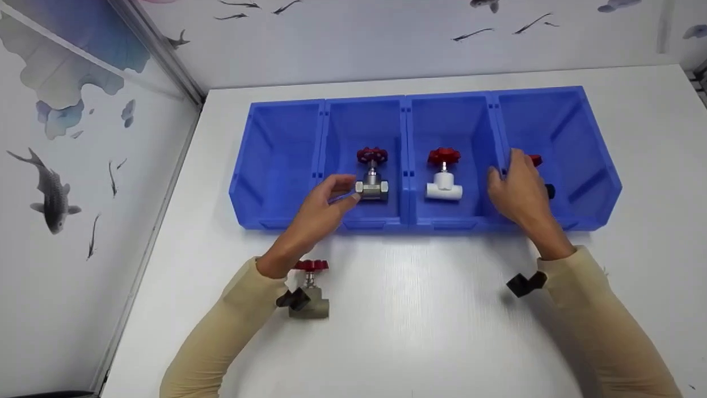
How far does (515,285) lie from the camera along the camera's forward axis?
44.1 cm

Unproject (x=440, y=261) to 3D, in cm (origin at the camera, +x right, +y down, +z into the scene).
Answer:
(15.2, 10.9, 52.7)

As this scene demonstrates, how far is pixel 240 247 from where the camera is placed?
585 mm

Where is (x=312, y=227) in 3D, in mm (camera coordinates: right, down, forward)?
(-54, 37, 391)

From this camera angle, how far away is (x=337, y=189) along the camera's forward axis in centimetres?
49.8

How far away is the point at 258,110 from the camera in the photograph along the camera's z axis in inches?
23.61

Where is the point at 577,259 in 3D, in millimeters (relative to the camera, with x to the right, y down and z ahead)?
(286, 78, 387)

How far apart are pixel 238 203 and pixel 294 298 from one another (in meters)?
0.212

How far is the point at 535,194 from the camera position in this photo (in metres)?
0.421

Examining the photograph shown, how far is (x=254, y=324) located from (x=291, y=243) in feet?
0.385

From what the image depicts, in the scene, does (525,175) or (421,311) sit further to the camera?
(421,311)

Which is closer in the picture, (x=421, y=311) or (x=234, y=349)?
(x=234, y=349)

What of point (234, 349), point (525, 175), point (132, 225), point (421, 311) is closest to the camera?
point (234, 349)

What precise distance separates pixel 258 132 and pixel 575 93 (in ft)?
1.916

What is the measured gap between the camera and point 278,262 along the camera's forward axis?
387 millimetres

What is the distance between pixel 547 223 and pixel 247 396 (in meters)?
0.510

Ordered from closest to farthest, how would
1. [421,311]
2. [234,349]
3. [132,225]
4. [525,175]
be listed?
[234,349] → [525,175] → [421,311] → [132,225]

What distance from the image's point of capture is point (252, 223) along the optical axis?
0.552m

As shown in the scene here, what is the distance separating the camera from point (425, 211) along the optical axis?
1.884ft

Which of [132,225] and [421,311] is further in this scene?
[132,225]

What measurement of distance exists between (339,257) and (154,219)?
456mm

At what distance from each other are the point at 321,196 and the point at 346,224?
12.9 cm

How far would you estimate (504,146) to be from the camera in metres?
0.495
